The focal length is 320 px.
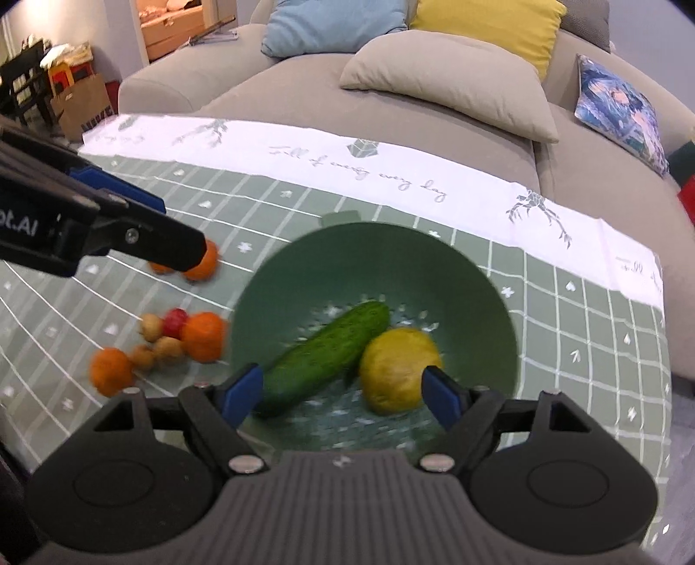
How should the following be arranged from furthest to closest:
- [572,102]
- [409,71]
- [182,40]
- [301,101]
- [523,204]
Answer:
1. [182,40]
2. [572,102]
3. [301,101]
4. [409,71]
5. [523,204]

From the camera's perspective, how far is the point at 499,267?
335 millimetres

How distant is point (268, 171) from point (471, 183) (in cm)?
28.8

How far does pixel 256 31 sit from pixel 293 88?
1.606 ft

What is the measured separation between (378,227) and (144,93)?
2.478 ft

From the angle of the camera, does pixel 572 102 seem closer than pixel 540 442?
No

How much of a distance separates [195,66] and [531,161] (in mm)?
815

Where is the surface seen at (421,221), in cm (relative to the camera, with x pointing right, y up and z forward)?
(9.4, 8.4, 37.2)

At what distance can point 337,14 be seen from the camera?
0.683m

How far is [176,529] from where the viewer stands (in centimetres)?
3.7

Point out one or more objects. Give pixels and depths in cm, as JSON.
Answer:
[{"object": "green checked cloth", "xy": [565, 304], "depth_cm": 30.9}, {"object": "small red fruit", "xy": [175, 323], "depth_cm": 26.7}]

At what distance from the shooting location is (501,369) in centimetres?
19.9

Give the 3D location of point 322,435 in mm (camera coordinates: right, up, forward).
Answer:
(-15, -111, 238)

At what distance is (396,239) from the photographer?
10.20 inches

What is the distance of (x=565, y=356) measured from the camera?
274 millimetres

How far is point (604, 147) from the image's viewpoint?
21.47 inches

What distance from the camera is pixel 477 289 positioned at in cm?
23.5

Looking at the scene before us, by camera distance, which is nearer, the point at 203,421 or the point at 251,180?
the point at 203,421
